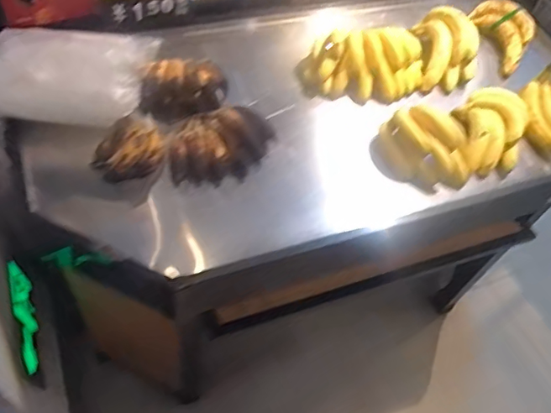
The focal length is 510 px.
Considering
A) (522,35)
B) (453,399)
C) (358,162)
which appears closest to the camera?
(358,162)

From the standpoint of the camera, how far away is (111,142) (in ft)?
3.164

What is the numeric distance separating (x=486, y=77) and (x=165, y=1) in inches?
31.38

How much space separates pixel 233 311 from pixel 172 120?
0.420 meters

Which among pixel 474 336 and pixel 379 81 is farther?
pixel 474 336

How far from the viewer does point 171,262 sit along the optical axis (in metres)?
0.924

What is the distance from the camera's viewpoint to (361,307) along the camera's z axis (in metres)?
1.649

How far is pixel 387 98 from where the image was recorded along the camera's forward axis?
115.7 cm

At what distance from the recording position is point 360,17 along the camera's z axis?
1.351 metres

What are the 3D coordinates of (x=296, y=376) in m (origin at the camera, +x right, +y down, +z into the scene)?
(0.060, 0.502, 1.501)

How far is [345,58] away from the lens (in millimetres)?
1133

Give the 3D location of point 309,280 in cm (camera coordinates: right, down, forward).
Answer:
(6.8, 14.9, 102.2)

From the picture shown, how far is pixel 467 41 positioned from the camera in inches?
46.63

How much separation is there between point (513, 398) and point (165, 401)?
108.7 centimetres

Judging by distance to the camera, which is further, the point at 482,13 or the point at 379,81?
the point at 482,13

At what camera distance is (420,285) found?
166.9 centimetres

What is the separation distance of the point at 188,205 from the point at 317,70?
17.26 inches

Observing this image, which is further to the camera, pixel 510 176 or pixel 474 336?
pixel 474 336

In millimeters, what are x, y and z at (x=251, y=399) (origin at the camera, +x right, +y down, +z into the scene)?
(-70, 561, 1479)

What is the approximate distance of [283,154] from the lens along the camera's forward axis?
1012 mm

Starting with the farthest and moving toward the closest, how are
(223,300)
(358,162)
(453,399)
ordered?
(453,399), (358,162), (223,300)

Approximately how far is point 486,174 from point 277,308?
0.514 metres

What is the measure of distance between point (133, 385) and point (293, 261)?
2.213ft
